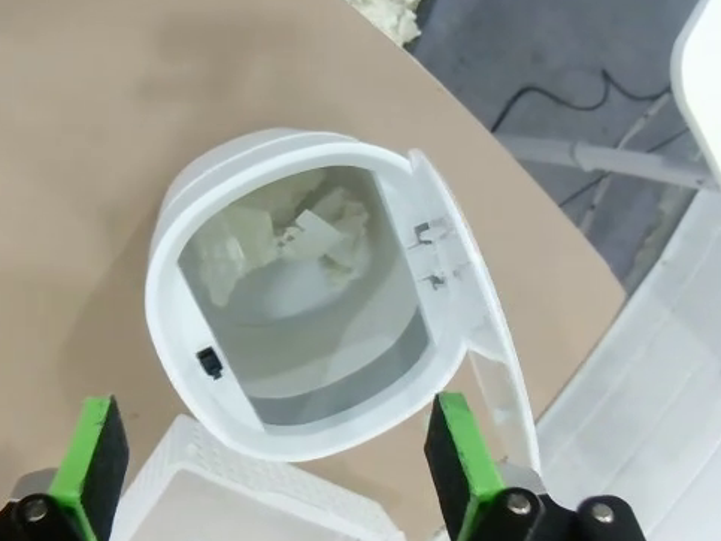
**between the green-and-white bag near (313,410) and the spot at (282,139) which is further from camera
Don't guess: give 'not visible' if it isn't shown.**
not visible

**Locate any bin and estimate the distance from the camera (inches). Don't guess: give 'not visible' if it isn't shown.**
(178,229), 7.4 in

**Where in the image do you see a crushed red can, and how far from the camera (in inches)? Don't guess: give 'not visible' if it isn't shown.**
not visible

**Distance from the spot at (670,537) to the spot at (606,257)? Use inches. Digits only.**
34.7

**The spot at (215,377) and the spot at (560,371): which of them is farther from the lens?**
spot at (560,371)

